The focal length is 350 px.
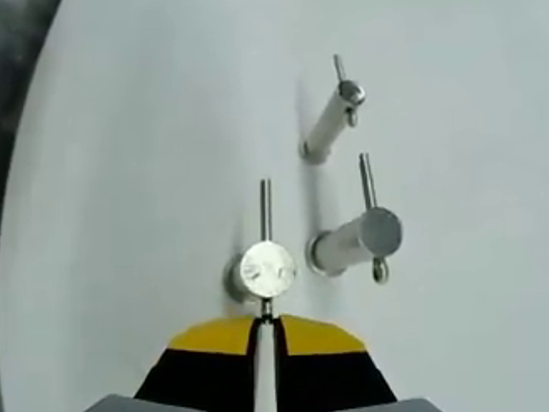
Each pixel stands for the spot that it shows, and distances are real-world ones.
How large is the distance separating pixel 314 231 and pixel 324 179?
3.1 cm

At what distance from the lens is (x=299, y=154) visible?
0.669 ft

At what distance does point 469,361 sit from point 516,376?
55 mm

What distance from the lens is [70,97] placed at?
7.35 inches

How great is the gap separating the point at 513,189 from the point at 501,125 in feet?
0.182

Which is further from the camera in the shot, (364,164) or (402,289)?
(402,289)

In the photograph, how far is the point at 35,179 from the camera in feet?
0.558

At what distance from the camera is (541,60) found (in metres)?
0.293

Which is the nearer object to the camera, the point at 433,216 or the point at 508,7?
the point at 433,216

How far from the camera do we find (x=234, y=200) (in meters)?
0.190

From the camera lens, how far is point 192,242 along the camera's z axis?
180mm

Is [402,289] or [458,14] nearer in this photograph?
[402,289]

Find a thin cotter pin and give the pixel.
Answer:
(264, 211)

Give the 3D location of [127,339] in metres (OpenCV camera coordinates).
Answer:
(-0.073, 0.070, 0.160)

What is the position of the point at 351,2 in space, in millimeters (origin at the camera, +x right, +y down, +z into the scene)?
(66, -165, 251)

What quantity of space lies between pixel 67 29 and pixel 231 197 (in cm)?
17.3

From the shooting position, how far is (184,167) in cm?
18.9

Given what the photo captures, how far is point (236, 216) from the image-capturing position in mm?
188
